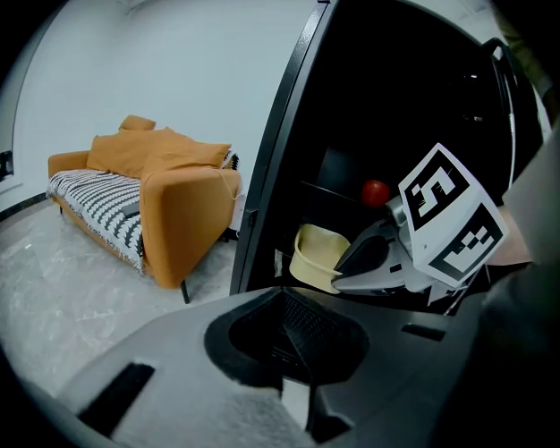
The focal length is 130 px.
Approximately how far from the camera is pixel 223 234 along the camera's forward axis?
0.999 m

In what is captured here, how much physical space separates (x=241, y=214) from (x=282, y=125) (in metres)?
0.835

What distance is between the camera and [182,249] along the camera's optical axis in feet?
1.275

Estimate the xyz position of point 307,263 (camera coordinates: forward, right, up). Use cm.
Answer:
(18.2, 3.8, -5.5)

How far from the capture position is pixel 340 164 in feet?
1.242

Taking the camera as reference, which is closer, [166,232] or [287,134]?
[287,134]

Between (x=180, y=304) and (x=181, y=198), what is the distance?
19.32 inches

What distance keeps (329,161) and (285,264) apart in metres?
0.333

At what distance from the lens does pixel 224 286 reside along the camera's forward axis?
2.159 ft

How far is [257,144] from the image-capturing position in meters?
0.727

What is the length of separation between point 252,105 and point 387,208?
89.6 centimetres

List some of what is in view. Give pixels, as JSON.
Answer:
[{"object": "container", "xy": [318, 253]}]

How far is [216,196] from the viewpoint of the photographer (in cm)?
56.2

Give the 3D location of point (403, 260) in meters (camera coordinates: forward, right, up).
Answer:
(0.105, 0.122, -0.037)

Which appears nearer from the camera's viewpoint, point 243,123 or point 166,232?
point 166,232

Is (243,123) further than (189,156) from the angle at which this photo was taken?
Yes

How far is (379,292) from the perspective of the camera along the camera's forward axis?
12.0cm

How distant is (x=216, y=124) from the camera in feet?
2.269
